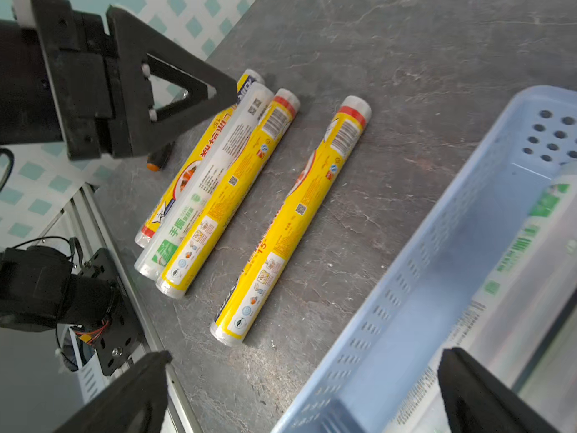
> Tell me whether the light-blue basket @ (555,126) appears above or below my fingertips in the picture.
Above
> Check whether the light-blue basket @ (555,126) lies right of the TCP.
Yep
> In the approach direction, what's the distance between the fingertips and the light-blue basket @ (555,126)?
16.8 cm
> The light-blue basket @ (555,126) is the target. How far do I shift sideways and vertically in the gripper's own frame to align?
Right: 20.2 cm / up: 4.6 cm
